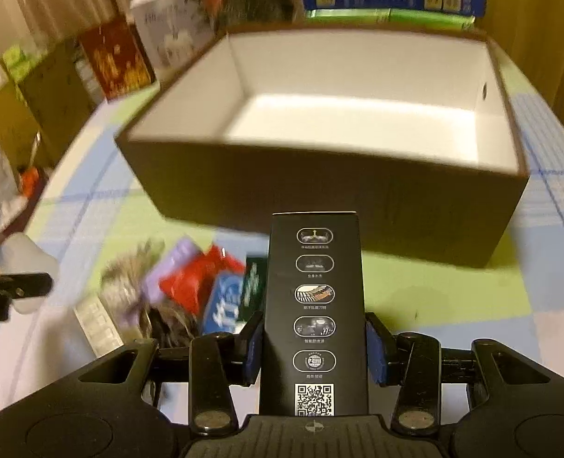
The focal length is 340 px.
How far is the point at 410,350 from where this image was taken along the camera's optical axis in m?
0.086

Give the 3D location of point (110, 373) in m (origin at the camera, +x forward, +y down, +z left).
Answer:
(0.076, 0.036, 0.045)

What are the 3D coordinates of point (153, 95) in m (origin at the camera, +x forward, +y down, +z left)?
(0.333, -0.141, 0.139)

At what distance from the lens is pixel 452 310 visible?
0.249 meters

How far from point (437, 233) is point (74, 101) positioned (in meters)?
1.446

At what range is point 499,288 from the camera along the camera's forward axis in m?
0.249

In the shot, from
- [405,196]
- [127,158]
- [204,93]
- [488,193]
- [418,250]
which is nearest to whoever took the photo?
[488,193]

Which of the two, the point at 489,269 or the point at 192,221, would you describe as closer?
the point at 489,269

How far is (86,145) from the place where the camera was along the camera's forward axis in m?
0.529

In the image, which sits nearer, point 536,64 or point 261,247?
point 261,247

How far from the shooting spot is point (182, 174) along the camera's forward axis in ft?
0.967

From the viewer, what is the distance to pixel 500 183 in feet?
0.613

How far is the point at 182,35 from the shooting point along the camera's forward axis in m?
0.509

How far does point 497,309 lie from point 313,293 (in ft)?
0.659

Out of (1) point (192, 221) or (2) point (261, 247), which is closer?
(2) point (261, 247)

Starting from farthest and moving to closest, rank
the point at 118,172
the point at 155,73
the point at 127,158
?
the point at 155,73, the point at 118,172, the point at 127,158

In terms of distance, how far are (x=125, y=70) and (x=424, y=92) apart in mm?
524

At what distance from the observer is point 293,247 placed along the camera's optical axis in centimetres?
14.3

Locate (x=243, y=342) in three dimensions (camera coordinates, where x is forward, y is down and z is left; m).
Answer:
(0.100, 0.034, 0.012)

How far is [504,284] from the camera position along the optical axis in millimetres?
251

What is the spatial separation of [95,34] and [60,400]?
64.3 cm

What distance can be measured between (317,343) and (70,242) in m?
0.398

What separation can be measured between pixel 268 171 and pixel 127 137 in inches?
5.39
